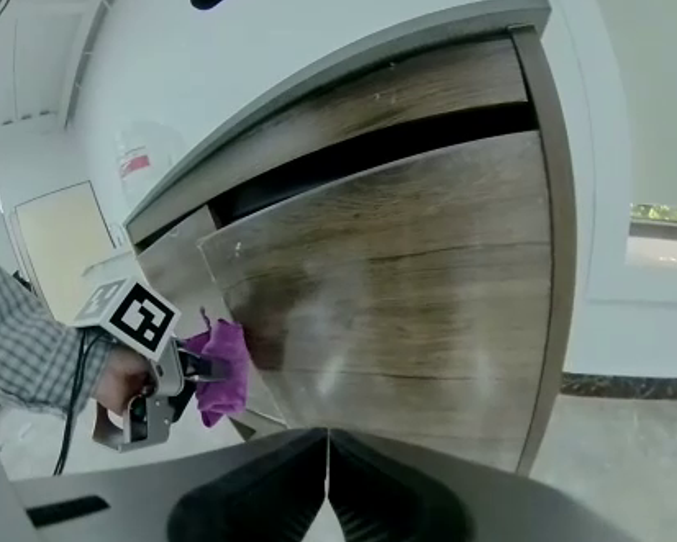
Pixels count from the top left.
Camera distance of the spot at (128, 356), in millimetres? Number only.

180

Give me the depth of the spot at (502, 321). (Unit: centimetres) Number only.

19.3

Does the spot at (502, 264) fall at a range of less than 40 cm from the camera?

yes

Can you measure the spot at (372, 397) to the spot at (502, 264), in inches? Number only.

8.2

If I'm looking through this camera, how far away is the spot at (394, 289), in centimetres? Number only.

22.5

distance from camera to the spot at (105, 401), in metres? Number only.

0.155

